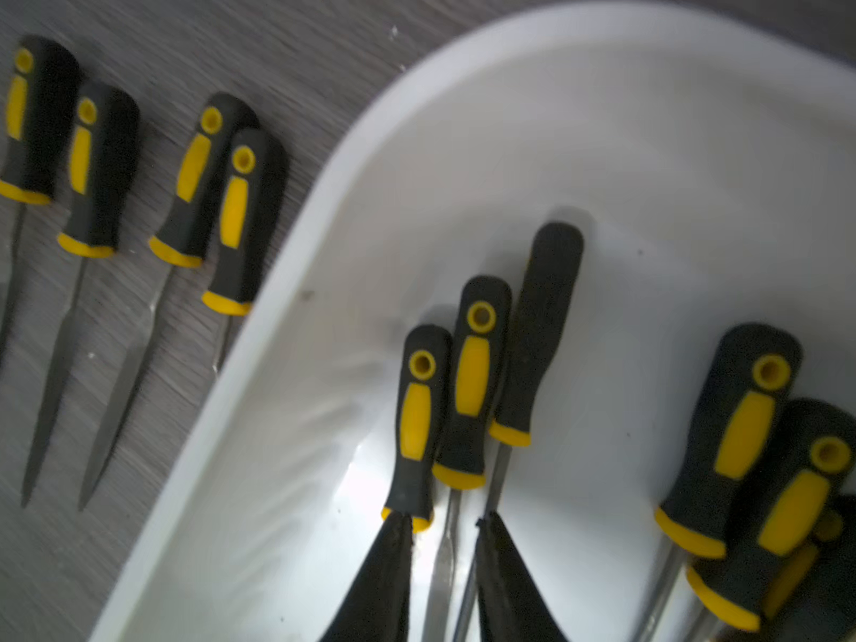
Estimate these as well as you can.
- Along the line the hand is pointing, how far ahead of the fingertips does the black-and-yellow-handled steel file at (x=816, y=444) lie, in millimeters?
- 6 millimeters.
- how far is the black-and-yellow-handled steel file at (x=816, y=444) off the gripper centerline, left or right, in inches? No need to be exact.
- Right by 4 inches.
